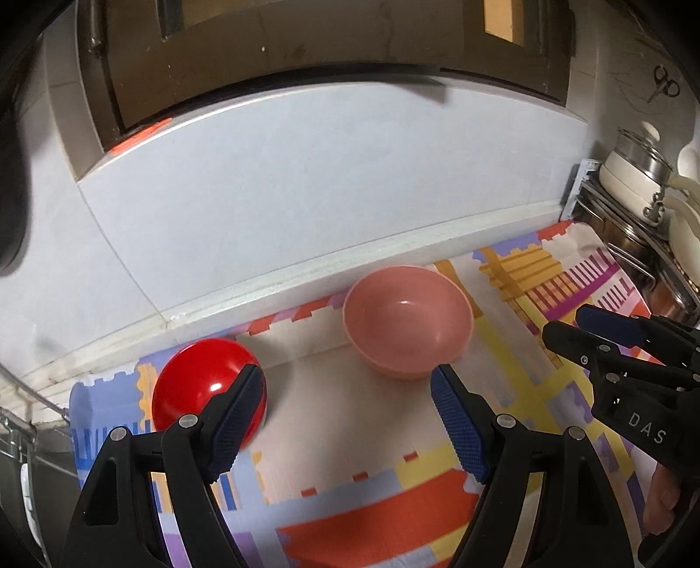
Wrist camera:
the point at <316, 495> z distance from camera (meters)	0.188
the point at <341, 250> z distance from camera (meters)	0.302
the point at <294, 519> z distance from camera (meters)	0.172
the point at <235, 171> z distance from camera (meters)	0.194
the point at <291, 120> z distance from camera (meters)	0.181
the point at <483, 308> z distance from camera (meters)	0.304
